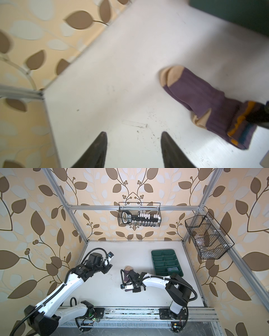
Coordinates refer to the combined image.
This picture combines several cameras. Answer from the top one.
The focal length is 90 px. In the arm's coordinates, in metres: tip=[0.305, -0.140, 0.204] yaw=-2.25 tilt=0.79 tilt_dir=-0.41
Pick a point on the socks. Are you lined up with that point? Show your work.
Socks: at (204, 99)
Spot straight below the gripper: (151, 121)
Gap right in the picture ≈ 0.148 m
Gap up in the picture ≈ 0.057 m
Picture right, in the arm's axes = (cos(yaw), sin(yaw)) = (cos(-2.25), sin(-2.25)) = (-0.628, -0.778)
Picture up, in the arm's axes = (-sin(yaw), cos(yaw)) = (0.778, -0.628)
Move = gap right · picture right + gap up · picture up = 0.148 · (-0.628, -0.778) + 0.057 · (0.778, -0.628) = (-0.049, -0.151) m
Goal = tip + move = (0.305, -0.140) + (-0.049, -0.151) = (0.256, -0.291) m
Length of the move = √((-0.049)² + (-0.151)²) = 0.159 m
Lined up (within 0.02 m)? 0.159 ≥ 0.02, so no
